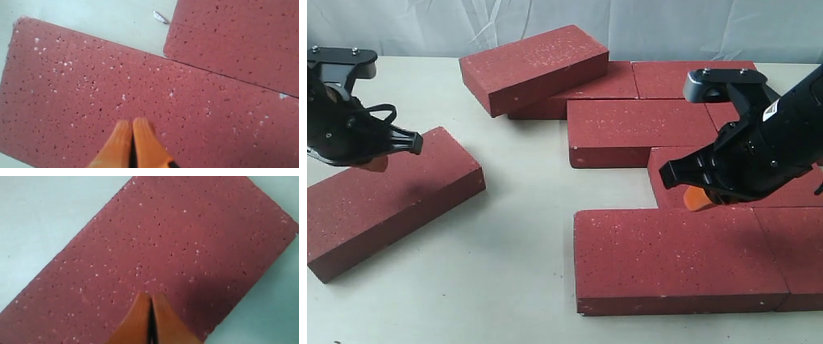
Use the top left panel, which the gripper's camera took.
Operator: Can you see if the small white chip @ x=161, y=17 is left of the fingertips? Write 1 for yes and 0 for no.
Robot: 0
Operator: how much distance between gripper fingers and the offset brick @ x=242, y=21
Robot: approximately 115mm
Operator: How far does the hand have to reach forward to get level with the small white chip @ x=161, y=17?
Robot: approximately 135mm
